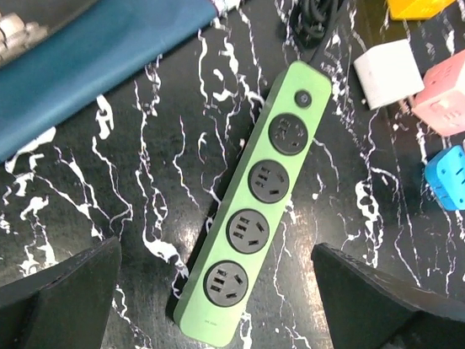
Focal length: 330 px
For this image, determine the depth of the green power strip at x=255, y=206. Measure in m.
0.268
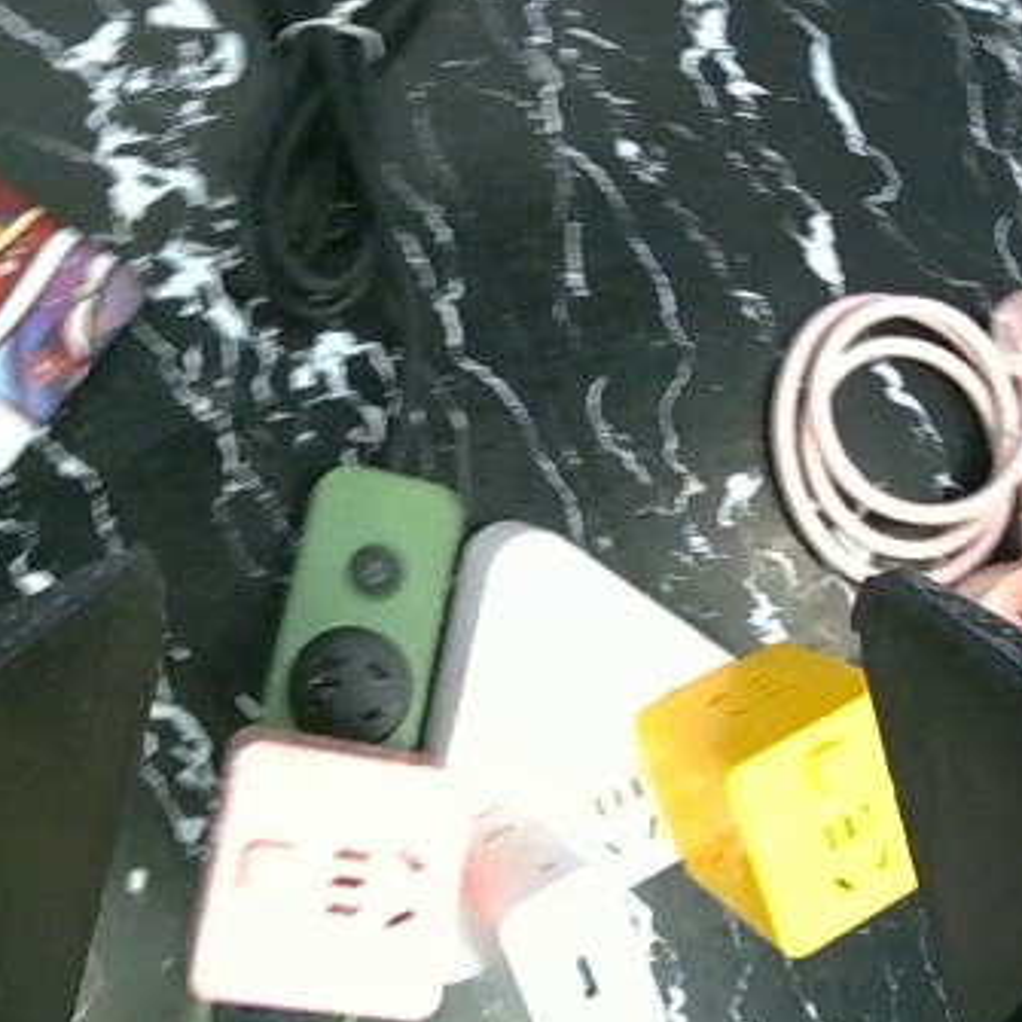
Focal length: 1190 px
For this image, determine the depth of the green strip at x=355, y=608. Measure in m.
0.357
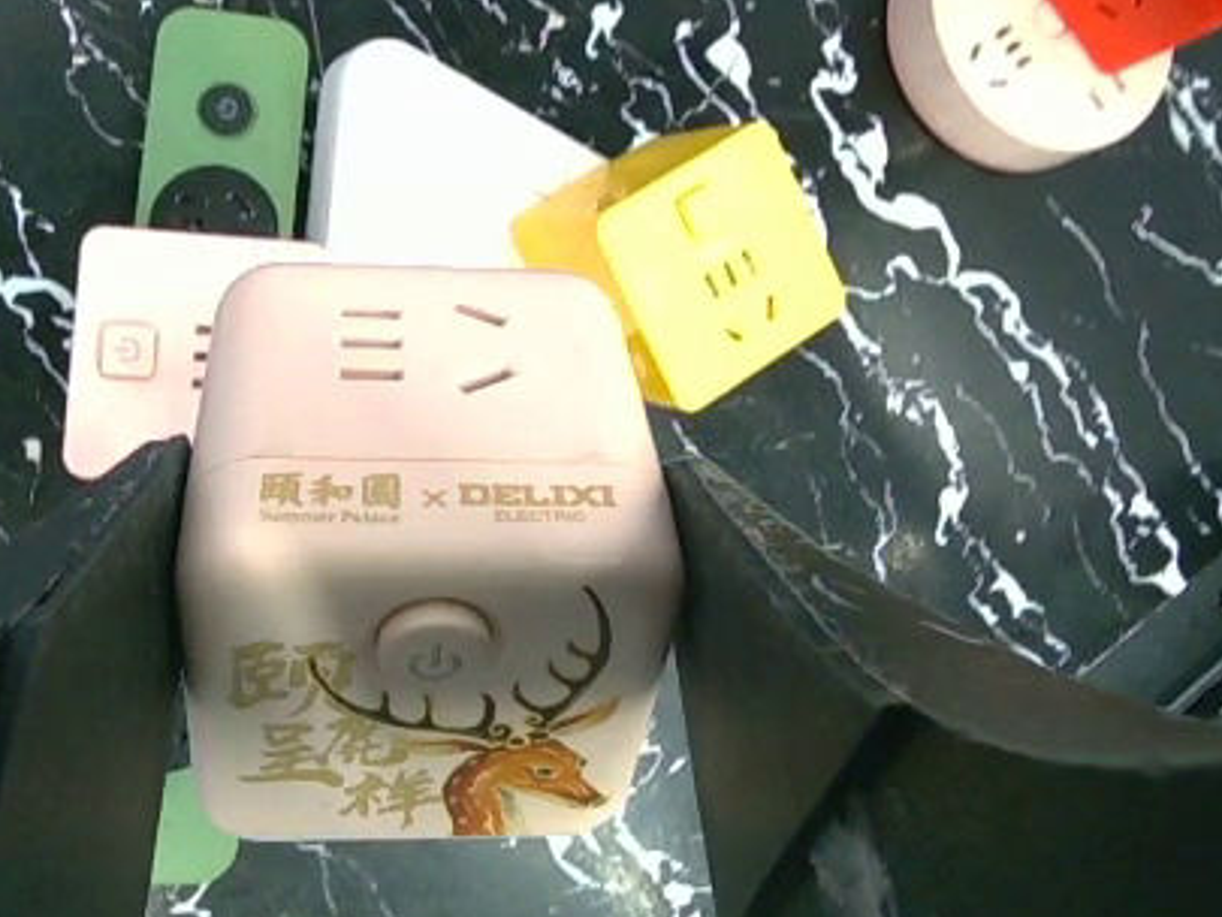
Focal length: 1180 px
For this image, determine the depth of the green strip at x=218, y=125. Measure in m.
0.347
